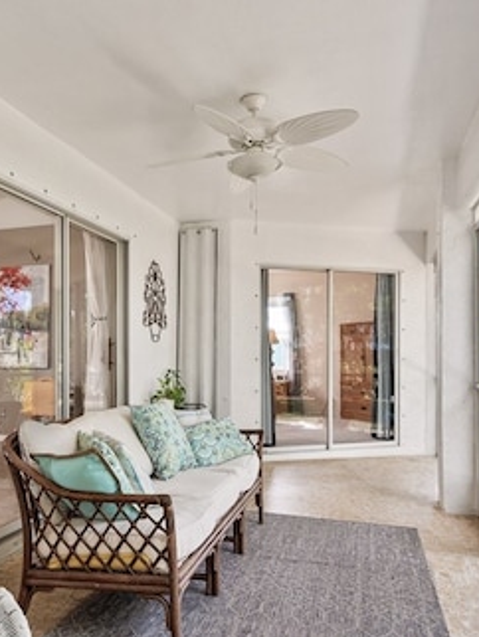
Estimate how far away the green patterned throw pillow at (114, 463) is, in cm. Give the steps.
Edges: (83, 431), (148, 492)
Physical size ≈ 40.2 cm
Size in the image = √((148 − 83)² + (492 − 431)²) = 89 px
Focal length ≈ 500 px
Distance = focal length × physical size ÷ size in the image = 500 × 40.2 ÷ 89 = 225.8 cm
